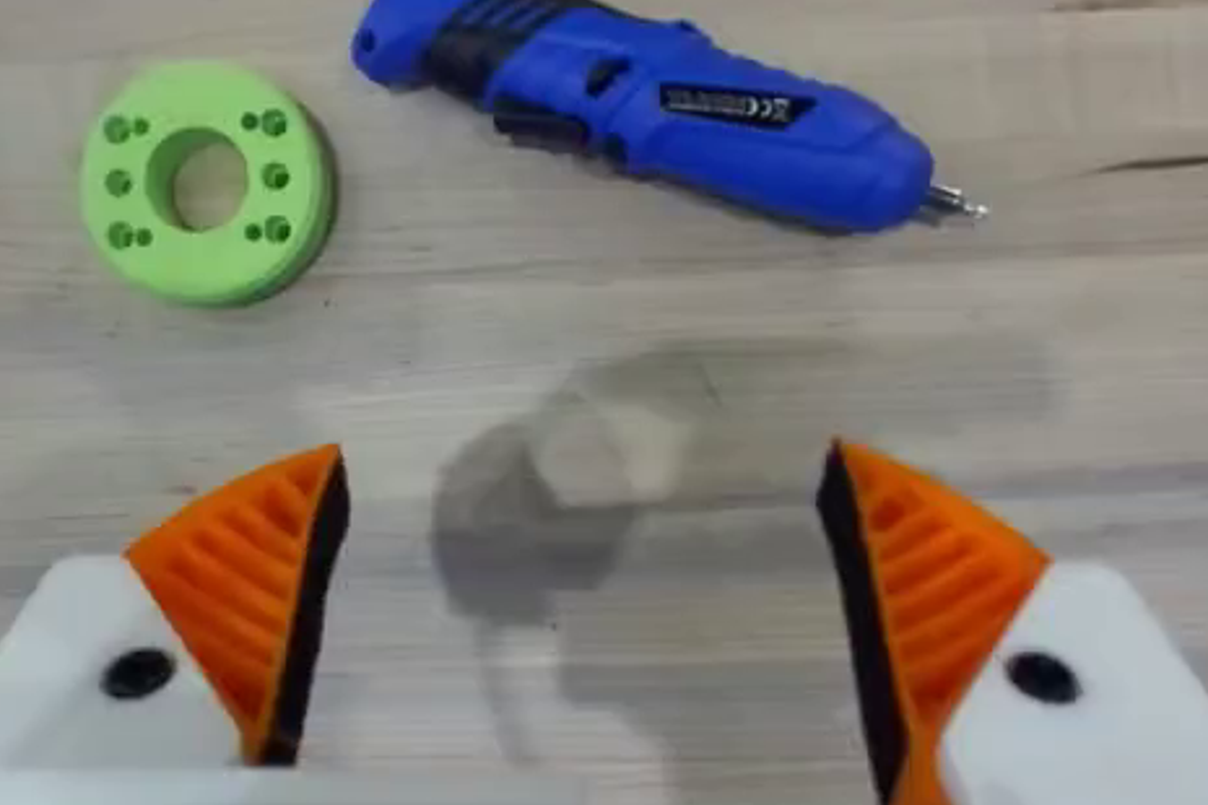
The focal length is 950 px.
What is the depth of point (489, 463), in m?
0.360
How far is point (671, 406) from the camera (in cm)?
35.8
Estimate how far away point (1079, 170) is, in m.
0.354
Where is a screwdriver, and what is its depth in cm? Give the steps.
Location: (598, 81)
Edges: (366, 15), (931, 175)
Size in pixels = sqrt((931 - 366)^2 + (175 - 15)^2) = 587 px
Physical size ≈ 20.1 cm
Depth = focal length * physical size / size in pixels = 950 * 20.1 / 587 = 32.5 cm
